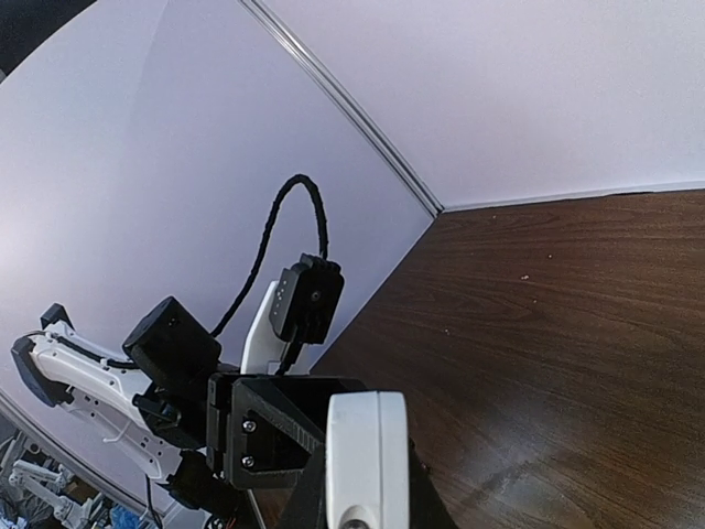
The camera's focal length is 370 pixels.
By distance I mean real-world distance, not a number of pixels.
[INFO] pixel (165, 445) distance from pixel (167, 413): 25.6 centimetres.
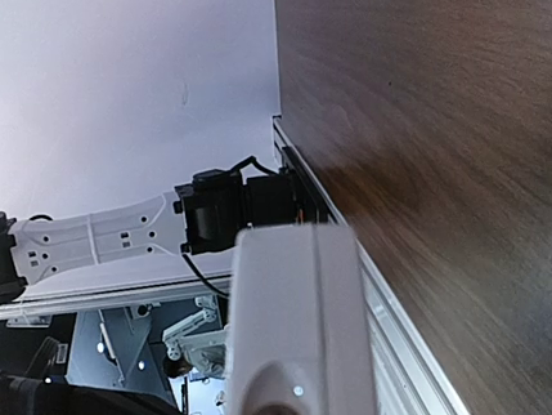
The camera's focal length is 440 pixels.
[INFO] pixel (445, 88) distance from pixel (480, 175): 4.4 centimetres.
